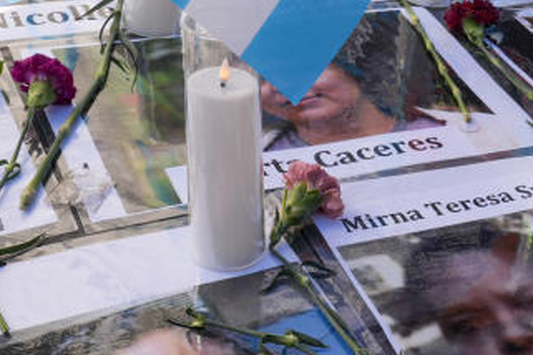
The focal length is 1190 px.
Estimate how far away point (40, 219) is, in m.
0.69
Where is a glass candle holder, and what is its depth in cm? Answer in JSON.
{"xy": [221, 151], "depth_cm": 64.1}
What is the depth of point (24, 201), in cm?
70.2
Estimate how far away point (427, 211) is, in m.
0.75
